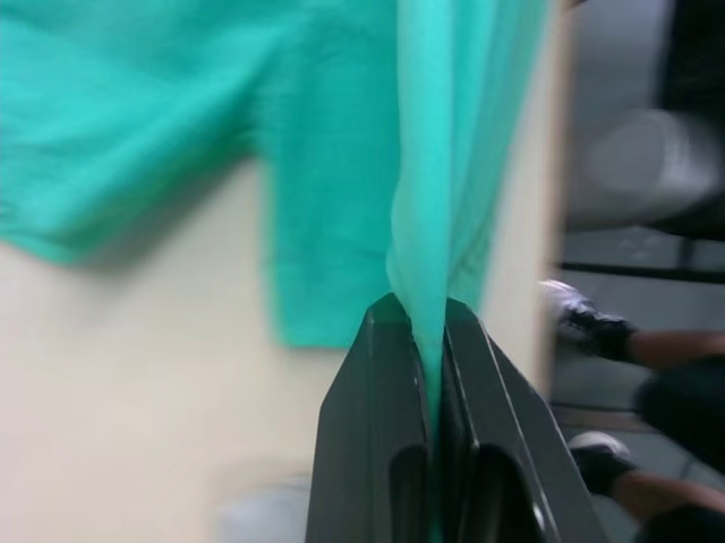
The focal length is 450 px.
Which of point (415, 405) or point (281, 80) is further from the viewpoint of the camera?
point (281, 80)

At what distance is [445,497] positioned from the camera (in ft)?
0.206

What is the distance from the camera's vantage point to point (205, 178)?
16.9 centimetres

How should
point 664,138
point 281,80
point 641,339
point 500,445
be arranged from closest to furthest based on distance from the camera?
point 500,445 < point 281,80 < point 664,138 < point 641,339

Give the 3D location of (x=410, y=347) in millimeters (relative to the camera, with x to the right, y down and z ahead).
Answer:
(7, 12, 69)

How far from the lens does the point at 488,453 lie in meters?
0.058

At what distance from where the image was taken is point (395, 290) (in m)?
0.076

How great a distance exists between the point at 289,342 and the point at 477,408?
0.137 m

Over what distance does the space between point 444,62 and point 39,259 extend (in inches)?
7.54

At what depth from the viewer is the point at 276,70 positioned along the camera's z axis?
0.156 m

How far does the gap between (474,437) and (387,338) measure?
1.9 cm

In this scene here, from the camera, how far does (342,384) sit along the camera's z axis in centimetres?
6.8

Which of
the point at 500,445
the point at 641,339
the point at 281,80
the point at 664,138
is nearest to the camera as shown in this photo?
the point at 500,445

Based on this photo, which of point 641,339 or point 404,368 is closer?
point 404,368

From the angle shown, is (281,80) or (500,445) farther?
(281,80)

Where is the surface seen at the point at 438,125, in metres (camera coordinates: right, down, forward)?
(0.012, -0.023, 0.072)

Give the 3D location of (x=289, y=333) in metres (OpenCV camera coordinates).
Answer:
(-0.030, 0.026, 0.188)

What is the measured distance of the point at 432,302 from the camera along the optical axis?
0.071 metres

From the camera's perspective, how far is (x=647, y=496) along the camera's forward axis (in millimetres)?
821

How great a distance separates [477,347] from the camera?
0.225ft

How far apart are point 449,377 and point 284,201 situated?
0.115m
